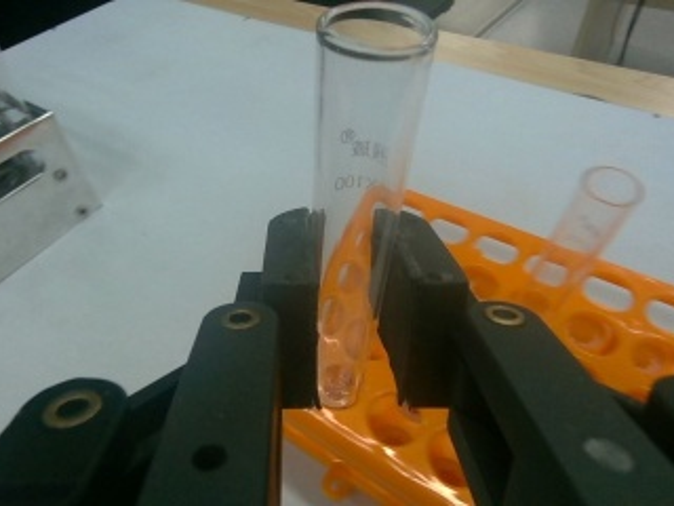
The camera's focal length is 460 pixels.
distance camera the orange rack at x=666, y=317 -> 7.5 in.
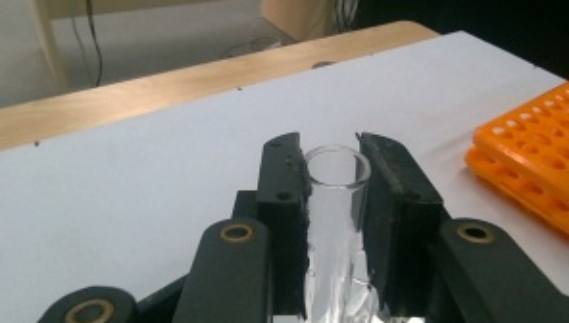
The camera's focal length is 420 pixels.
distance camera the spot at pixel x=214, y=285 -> 2.4 in.
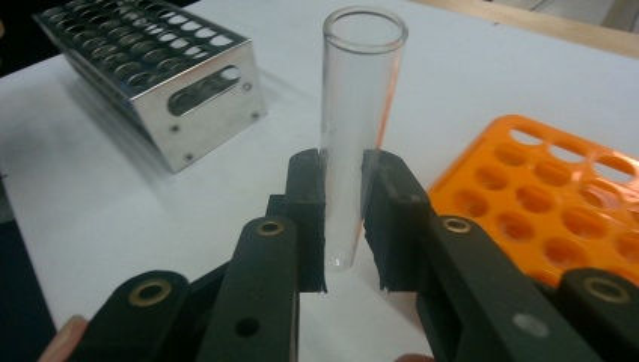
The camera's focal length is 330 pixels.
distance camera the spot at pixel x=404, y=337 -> 6.8 in.
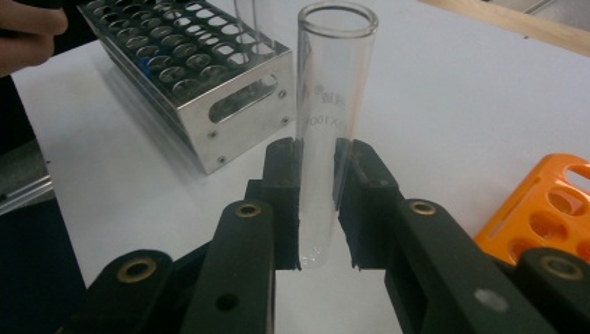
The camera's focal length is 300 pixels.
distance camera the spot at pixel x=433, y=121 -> 11.0 in.
